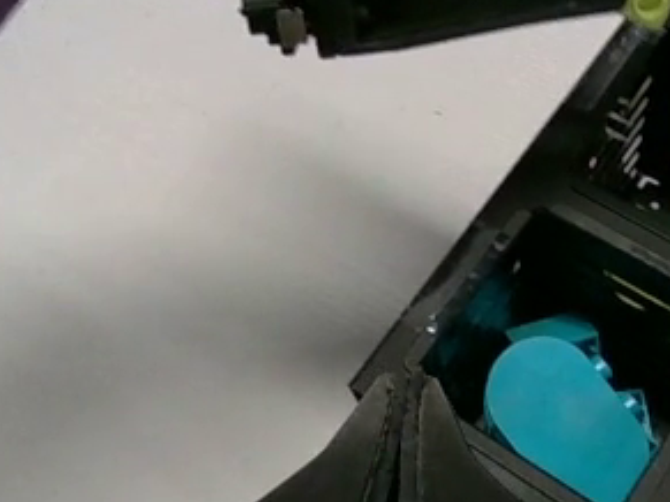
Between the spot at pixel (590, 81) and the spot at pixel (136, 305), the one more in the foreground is the spot at pixel (590, 81).
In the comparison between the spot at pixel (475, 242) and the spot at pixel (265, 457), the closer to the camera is the spot at pixel (475, 242).
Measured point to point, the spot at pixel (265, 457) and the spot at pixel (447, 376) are 5.4 inches apart.
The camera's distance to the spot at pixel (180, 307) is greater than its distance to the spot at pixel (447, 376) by 6.0 inches.
